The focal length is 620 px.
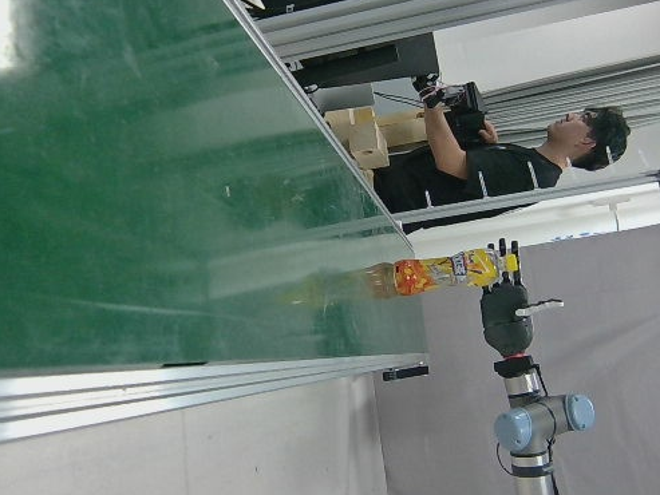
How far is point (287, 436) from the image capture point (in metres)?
1.029

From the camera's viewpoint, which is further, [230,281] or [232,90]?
[232,90]

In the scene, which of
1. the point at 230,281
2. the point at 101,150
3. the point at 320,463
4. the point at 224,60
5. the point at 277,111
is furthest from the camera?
the point at 320,463

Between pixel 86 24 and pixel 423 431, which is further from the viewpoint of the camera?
pixel 423 431

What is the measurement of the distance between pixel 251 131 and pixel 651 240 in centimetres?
156.8

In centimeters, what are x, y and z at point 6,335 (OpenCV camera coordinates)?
(-9.4, 2.5, 18.6)

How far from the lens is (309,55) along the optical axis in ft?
2.503

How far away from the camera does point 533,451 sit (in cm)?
122.7

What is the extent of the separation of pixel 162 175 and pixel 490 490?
5.396 feet

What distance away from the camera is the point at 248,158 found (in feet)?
1.364

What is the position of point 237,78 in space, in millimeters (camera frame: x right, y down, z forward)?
(-63, -115, 418)

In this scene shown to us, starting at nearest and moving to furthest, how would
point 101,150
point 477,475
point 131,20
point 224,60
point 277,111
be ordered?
point 101,150 < point 131,20 < point 224,60 < point 277,111 < point 477,475

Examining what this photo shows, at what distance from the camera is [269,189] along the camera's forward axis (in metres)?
0.455

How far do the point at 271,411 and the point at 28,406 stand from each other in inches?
31.96

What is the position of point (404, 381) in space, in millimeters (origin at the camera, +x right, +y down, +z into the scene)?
(218, 389, 1798)

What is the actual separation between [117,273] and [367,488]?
1443mm

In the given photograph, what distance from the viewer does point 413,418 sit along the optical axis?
178.0 cm

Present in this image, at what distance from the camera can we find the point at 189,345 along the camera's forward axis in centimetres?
29.8

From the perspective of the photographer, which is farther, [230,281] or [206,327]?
[230,281]

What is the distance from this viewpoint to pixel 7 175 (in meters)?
0.190

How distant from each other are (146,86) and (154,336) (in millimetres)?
113

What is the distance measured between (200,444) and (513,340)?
862 millimetres

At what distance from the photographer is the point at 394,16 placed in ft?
2.330
